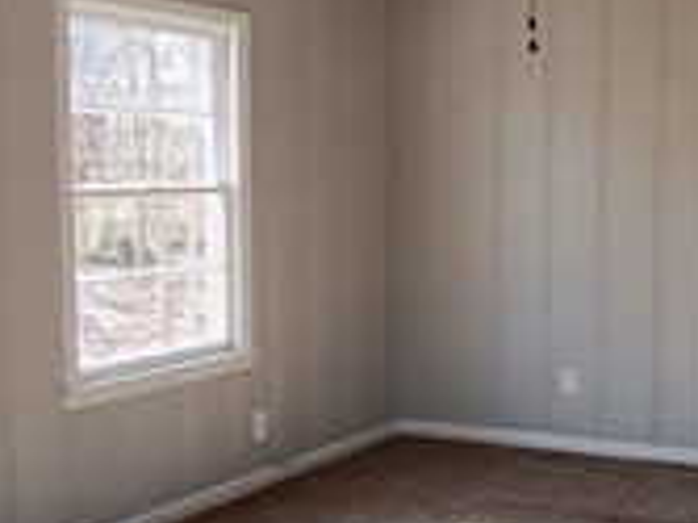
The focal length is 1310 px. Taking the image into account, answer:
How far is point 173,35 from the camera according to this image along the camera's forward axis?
17.4ft

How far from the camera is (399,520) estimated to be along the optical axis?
5.13 m

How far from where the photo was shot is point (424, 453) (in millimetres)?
6207

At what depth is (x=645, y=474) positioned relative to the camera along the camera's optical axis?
571cm

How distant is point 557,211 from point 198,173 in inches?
66.3

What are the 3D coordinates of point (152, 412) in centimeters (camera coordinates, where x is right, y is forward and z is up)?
(-70, 518, -57)

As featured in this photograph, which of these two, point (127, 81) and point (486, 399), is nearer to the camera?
point (127, 81)

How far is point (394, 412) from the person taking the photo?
22.0 feet

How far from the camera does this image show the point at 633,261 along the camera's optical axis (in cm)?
596

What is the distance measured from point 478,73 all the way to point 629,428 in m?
1.84

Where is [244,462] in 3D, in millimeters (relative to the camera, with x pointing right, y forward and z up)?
(-403, 5653, -838)

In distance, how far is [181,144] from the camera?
5380 millimetres

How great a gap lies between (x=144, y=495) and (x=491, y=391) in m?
1.94

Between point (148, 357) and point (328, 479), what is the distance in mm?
1057

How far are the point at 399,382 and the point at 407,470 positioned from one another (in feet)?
2.76

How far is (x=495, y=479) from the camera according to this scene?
5.70 m

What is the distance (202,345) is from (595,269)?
182 cm

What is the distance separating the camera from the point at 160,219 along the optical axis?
5300 millimetres

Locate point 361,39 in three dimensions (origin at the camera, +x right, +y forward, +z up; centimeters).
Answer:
(9, 625, 102)
